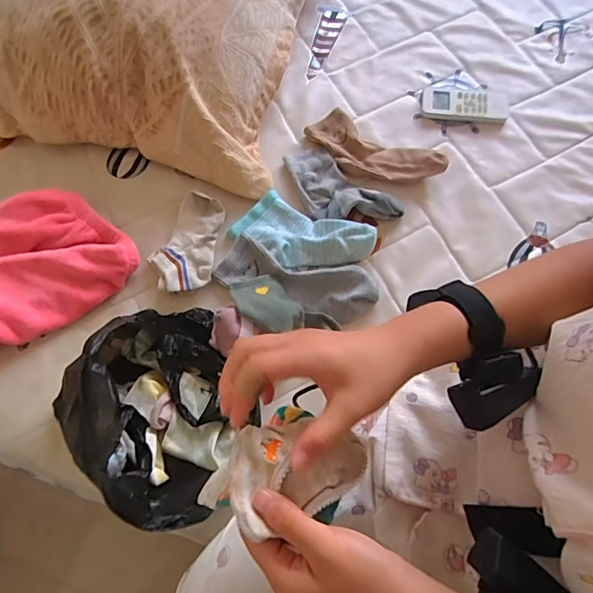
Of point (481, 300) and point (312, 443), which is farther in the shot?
point (481, 300)

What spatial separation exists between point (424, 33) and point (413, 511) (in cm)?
73.5

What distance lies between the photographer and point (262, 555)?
30.1 centimetres

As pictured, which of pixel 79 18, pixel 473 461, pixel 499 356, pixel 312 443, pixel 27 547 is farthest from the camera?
pixel 27 547

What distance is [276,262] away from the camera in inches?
23.63

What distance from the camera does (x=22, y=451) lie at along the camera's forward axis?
1.788 feet

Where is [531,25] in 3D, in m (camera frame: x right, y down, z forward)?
(0.406, -0.470, 0.745)

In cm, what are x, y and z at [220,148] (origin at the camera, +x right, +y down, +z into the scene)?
(-10.8, -20.9, 60.5)

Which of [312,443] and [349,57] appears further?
[349,57]

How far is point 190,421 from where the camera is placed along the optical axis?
0.537m

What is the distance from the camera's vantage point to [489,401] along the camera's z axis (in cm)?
33.6

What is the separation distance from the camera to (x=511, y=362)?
0.338m

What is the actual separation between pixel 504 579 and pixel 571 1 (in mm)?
911

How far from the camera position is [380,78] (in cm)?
71.6

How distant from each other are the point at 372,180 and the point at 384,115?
0.441ft

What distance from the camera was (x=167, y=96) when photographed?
580 mm

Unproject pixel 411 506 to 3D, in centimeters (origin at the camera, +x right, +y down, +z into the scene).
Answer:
(10.0, 18.2, 42.6)

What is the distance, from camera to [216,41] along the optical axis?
0.593 m

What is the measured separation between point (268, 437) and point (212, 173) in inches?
16.80

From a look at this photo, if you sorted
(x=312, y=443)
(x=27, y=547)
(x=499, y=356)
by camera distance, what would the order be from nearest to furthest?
(x=312, y=443) < (x=499, y=356) < (x=27, y=547)

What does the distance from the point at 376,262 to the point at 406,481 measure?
29.1cm

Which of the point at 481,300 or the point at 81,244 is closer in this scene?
the point at 481,300

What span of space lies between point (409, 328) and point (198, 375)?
1.030ft
